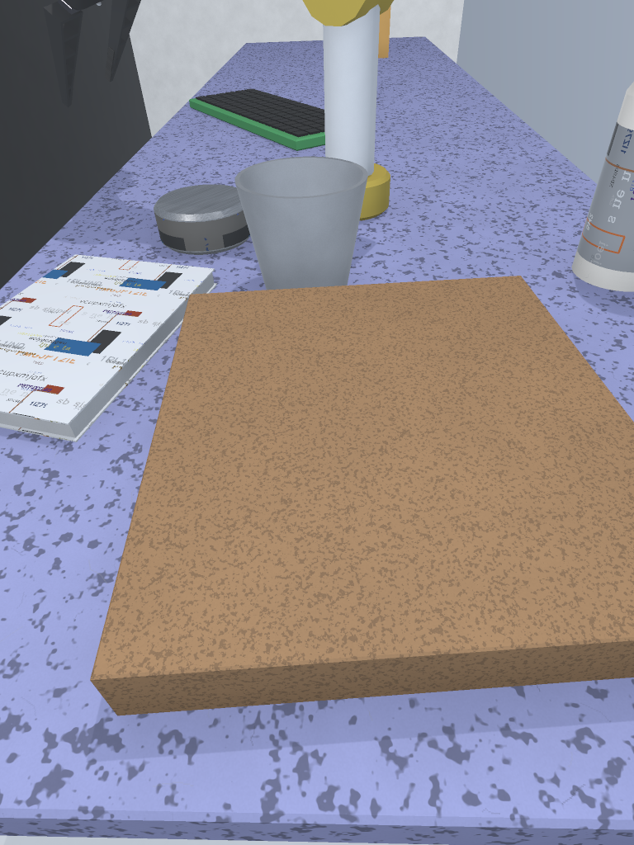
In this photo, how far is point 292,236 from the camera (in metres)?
0.340

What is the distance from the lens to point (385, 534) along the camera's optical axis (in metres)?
0.193

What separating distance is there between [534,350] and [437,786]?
207 millimetres

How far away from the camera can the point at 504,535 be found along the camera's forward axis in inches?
7.51

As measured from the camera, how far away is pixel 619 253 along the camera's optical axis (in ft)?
1.213

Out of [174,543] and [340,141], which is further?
[340,141]

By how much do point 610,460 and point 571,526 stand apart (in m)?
0.043

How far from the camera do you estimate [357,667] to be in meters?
0.163

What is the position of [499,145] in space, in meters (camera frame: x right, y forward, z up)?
(0.239, 0.681, 0.362)

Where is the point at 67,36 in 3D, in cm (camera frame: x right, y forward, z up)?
(-23.6, 49.3, 36.5)

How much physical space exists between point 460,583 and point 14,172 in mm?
1202

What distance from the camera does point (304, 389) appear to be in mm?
260

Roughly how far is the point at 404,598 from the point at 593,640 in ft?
0.192

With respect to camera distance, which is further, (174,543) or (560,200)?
(560,200)

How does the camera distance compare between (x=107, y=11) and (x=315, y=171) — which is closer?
(x=315, y=171)

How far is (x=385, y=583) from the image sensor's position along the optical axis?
0.584 feet

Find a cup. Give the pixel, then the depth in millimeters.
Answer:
(303, 224), 333 millimeters

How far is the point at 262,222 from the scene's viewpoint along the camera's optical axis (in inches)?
13.45

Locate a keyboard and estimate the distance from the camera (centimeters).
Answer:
(267, 116), 77.3 centimeters
